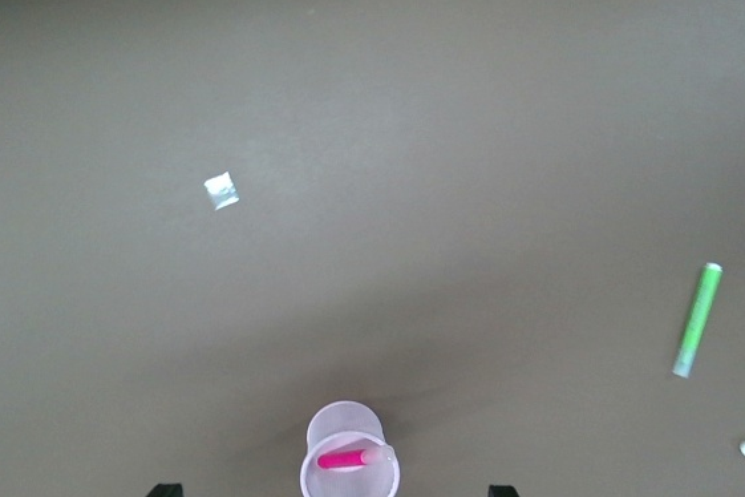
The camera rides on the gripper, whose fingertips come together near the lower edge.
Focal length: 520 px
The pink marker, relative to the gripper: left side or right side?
right
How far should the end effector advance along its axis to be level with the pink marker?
29.0 centimeters
